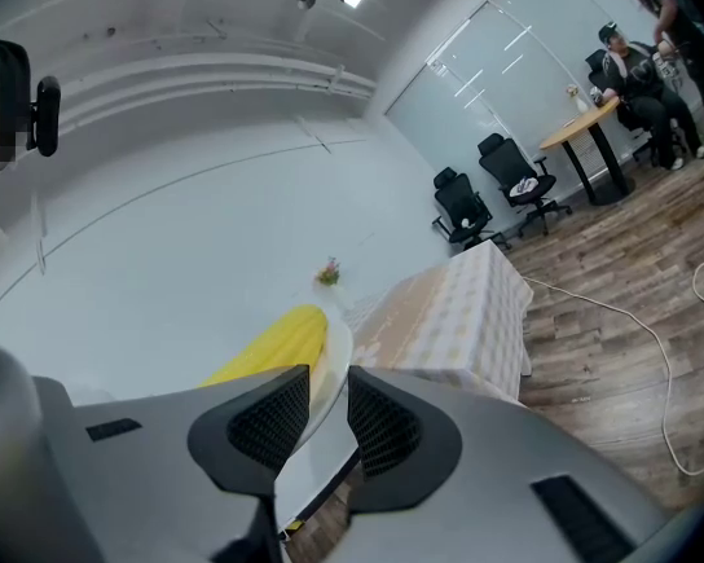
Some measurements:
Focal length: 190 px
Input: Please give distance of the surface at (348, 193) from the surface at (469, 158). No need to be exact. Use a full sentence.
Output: In the real scene, the surface at (348, 193) and the surface at (469, 158) are separated by 171 centimetres, point to point.
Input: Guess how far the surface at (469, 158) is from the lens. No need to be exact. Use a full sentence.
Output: The photo places the surface at (469, 158) at a depth of 202 centimetres.
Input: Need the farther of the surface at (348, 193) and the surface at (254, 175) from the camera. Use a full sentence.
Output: Given the surface at (348, 193) and the surface at (254, 175), the farther one from the lens is the surface at (348, 193).
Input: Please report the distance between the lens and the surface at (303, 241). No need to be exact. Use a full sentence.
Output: From the lens, the surface at (303, 241) is about 130 centimetres away.
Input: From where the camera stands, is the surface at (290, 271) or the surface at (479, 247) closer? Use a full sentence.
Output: Between the surface at (479, 247) and the surface at (290, 271), the nearer to the camera turns out to be the surface at (479, 247).
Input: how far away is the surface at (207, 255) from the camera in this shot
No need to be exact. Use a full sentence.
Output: The camera is separated from the surface at (207, 255) by 94 centimetres.
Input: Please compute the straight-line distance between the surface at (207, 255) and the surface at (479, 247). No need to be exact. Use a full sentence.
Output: Measured in 3D, the distance from the surface at (207, 255) to the surface at (479, 247) is 136 centimetres.
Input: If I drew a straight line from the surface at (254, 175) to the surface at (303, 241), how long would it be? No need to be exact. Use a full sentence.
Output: The surface at (254, 175) and the surface at (303, 241) sit about 66 centimetres from each other.
